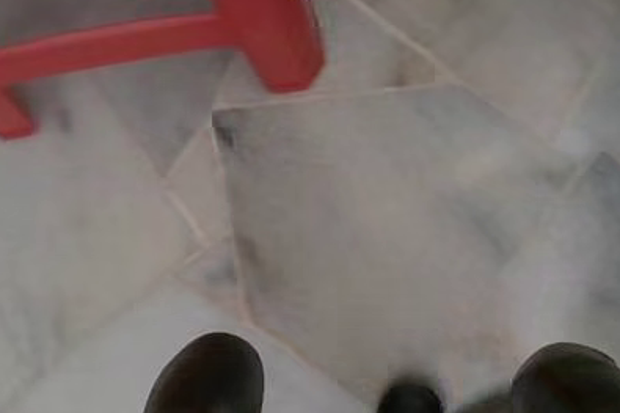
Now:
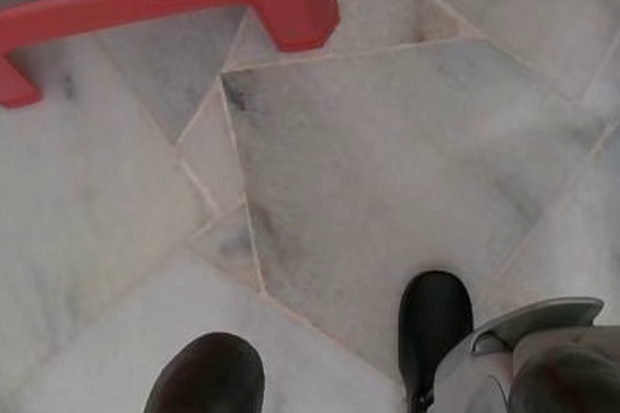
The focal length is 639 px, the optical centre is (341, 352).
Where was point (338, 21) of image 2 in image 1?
[323, 64]
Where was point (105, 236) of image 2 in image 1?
[94, 264]
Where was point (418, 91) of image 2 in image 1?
[399, 132]
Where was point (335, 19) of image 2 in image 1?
[320, 63]
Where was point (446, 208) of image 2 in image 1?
[425, 243]
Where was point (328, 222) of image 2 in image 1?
[312, 254]
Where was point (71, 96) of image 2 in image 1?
[66, 130]
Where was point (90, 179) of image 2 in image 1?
[81, 209]
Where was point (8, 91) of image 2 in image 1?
[5, 124]
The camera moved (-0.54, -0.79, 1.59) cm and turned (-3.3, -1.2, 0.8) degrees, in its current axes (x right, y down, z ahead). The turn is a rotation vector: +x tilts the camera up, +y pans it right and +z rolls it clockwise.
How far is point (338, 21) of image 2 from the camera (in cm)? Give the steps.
Match in image 1: (323, 64)
Lens distortion: small
With the camera's turn undone = (323, 64) rotated by (3.3, 1.2, -0.8) degrees = (332, 19)
Disparity in x = 332 - 338 = -6 px, too small to triangulate
Depth: about 59.5 cm
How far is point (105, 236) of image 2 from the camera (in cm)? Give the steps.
Match in image 1: (94, 264)
Lens distortion: small
With the camera's turn undone = (94, 264) rotated by (3.3, 1.2, -0.8) degrees = (106, 230)
Disparity in y = 230 - 236 = -6 px, too small to triangulate
Depth: about 63.3 cm
